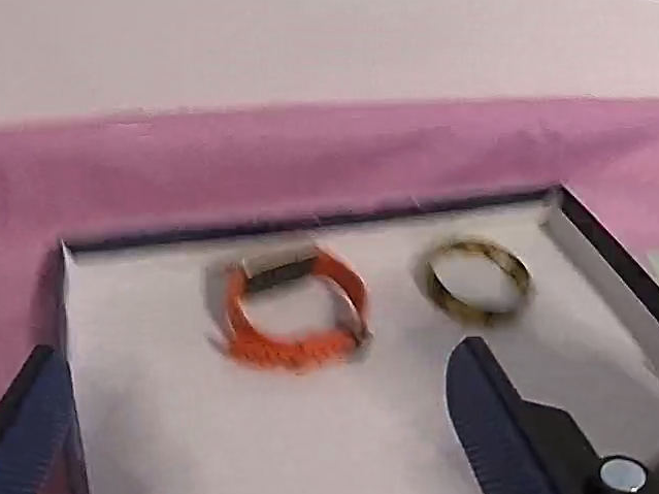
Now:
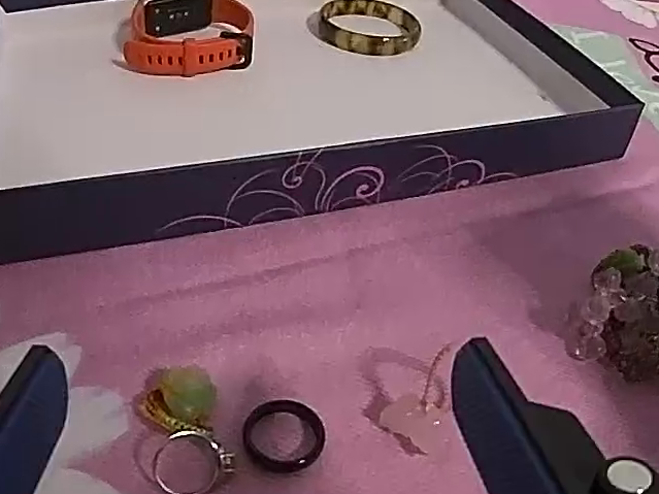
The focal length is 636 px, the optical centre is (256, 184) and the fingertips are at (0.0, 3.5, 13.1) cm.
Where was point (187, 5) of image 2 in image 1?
[288, 267]
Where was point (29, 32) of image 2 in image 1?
[105, 283]
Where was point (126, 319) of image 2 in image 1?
out of view
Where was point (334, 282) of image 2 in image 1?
out of view
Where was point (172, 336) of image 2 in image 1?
out of view
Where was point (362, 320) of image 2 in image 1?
out of view
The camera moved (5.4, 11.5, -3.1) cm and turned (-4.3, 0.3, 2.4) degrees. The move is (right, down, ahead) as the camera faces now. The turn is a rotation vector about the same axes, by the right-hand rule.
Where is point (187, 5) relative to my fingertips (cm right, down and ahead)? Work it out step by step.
Same point in image 1: (288, 267)
Lens distortion: small
With the camera's turn undone = (288, 267) rotated by (4.3, -0.3, -2.4) degrees = (287, 218)
Parallax in y = 218 - 5 = 213 px
Pixels from centre = 218 - 184 = 34 px
Depth = (focal length · move down - pixels from centre · move ahead) / parallax = (636 · 11.5 - 34 · (-3.1)) / 213 = (7314 - (-105.4)) / 213 = 7419.4 / 213 = 34.8 cm
Right of the camera ≈ -3.9 cm
Down from the camera ≈ -10.1 cm
From the fingertips = (right, down, depth) - fingertips = (-3.9, -10.1, 34.8) - (0.0, 3.5, 13.1) = (-3.9, -13.6, 21.7) cm
Is that point where the fingertips would close? no
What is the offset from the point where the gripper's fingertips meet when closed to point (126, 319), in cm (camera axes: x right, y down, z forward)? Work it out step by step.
Same point in image 1: out of view, so can't triangulate
Depth ≈ 19.5 cm
Right of the camera = (x - centre x) · depth / focal length = (126 - 256) · 19.5 / 636 = -4.0 cm
Down from the camera = (y - centre y) · depth / focal length = (319 - 184) · 19.5 / 636 = 4.1 cm
From the fingertips = (right, down, depth) - fingertips = (-4.0, 4.1, 19.5) - (0.0, 3.5, 13.1) = (-4.0, 0.6, 6.4) cm
Is that point where the fingertips would close? no
